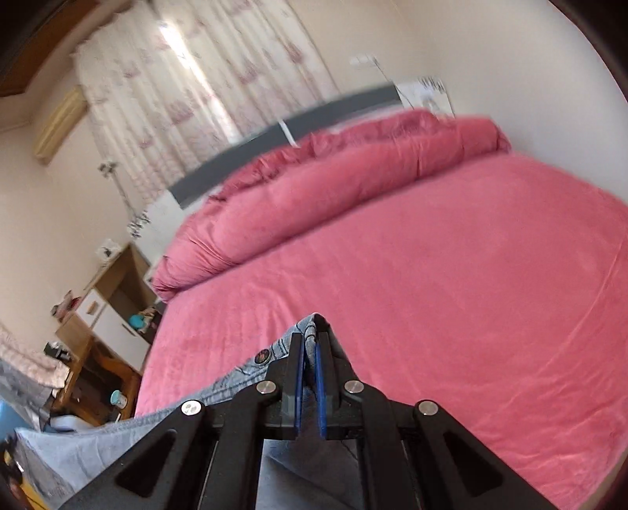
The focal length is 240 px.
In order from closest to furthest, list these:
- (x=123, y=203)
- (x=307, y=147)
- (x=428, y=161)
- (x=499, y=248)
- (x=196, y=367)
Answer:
(x=499, y=248) → (x=196, y=367) → (x=428, y=161) → (x=307, y=147) → (x=123, y=203)

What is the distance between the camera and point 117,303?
1708mm

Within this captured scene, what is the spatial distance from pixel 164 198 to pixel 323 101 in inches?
51.98

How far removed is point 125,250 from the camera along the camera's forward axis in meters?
1.648

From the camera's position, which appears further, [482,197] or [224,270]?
[224,270]

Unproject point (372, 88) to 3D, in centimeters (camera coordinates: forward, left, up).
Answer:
(134.9, -46.3, 135.3)

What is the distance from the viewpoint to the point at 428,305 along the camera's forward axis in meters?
0.401

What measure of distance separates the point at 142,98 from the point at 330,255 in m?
1.741

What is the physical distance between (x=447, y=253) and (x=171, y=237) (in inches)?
71.39

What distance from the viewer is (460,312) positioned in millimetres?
357

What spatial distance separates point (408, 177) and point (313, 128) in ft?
3.289

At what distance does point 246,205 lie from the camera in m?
0.832

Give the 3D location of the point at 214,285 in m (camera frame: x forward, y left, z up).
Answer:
(0.821, 0.339, -0.040)

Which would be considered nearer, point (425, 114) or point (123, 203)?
point (425, 114)

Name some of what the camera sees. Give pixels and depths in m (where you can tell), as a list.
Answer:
- desk (106,314): 1.162 m
- denim (129,430)
- rolled pink duvet (333,188): 0.766 m
- grey headboard (314,118): 1.412 m
- metal button (261,356)
- pink bed (431,294): 0.414 m

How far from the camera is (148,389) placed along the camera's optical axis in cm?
54.9

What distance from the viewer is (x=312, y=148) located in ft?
3.498

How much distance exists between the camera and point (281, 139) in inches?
57.32
